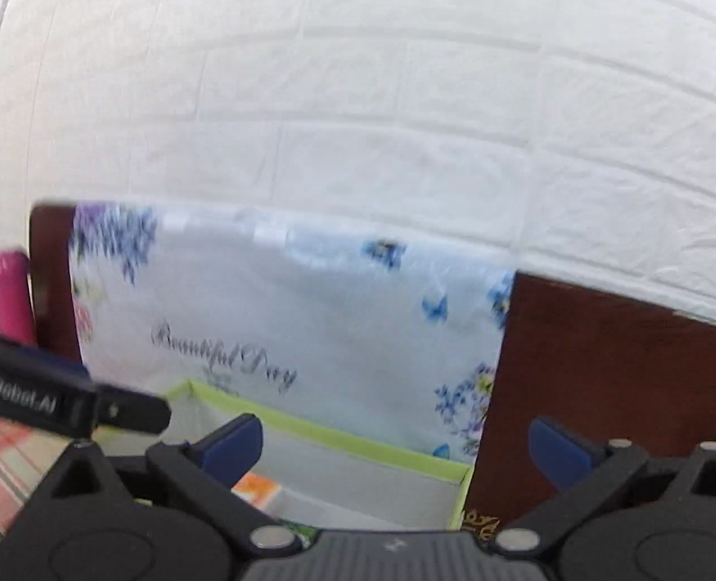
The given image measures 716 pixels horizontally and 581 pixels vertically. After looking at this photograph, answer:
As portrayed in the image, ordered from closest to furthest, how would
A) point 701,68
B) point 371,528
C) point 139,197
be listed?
1. point 701,68
2. point 371,528
3. point 139,197

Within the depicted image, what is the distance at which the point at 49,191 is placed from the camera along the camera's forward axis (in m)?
0.465

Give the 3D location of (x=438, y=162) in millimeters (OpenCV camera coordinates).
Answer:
(57, -94, 291)

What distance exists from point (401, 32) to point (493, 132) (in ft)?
0.354

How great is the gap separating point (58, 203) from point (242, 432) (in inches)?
20.30

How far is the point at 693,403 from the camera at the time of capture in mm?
230

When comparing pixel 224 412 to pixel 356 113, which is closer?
pixel 356 113

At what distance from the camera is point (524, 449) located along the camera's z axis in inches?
11.19

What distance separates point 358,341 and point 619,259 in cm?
20.4

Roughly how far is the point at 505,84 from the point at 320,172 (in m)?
0.157

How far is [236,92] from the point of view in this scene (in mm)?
335

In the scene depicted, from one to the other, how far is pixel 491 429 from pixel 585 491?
0.797 feet

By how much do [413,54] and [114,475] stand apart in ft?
1.031

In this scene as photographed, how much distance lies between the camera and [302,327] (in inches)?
12.86

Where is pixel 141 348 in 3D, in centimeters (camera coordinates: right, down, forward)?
(-23.3, 5.8, 40.2)

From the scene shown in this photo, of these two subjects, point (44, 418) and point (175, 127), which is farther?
point (175, 127)

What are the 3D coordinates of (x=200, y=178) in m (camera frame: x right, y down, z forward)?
(-0.148, -0.105, 0.364)

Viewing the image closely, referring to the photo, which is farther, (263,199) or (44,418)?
(263,199)

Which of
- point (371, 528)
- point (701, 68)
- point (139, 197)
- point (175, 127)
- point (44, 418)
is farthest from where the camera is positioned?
point (139, 197)

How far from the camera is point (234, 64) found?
33.1 centimetres

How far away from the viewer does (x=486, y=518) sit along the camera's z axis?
306 millimetres

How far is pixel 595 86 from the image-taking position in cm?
23.8

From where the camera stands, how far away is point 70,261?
42.4cm
